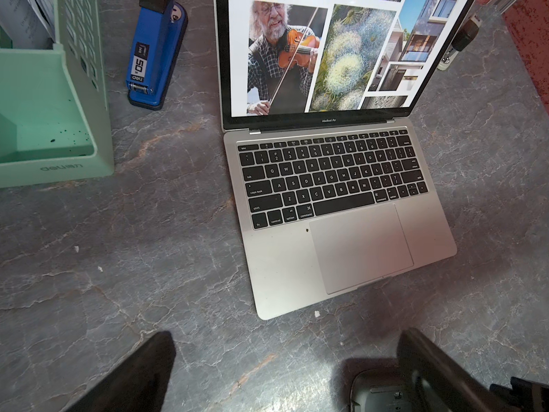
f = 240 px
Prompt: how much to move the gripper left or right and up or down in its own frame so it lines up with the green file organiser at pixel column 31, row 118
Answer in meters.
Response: Left by 0.26 meters / up by 0.06 meters.

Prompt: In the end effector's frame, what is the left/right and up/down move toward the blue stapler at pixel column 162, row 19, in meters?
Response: Left by 0.14 meters / up by 0.15 meters.

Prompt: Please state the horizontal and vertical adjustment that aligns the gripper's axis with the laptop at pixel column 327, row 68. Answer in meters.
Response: Right by 0.05 meters / up by 0.10 meters.

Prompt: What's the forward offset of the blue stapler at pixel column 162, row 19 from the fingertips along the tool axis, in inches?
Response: 10 inches.

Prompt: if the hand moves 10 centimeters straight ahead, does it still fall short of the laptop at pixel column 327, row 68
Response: Yes.

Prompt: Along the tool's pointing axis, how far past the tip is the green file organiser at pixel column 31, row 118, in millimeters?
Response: 187 millimeters.

